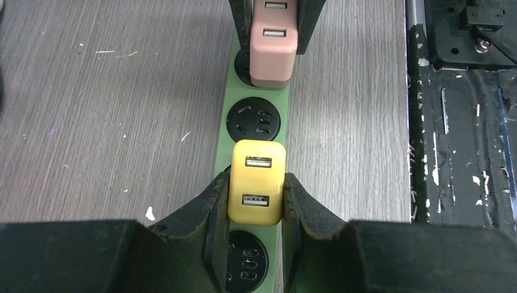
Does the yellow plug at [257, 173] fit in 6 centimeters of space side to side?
Yep.
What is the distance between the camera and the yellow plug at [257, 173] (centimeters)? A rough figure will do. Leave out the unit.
12
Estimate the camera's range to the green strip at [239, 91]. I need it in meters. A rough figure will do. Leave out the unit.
0.18
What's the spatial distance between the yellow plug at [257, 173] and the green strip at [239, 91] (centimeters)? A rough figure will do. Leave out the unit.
8
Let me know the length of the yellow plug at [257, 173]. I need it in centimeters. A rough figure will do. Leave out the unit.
4
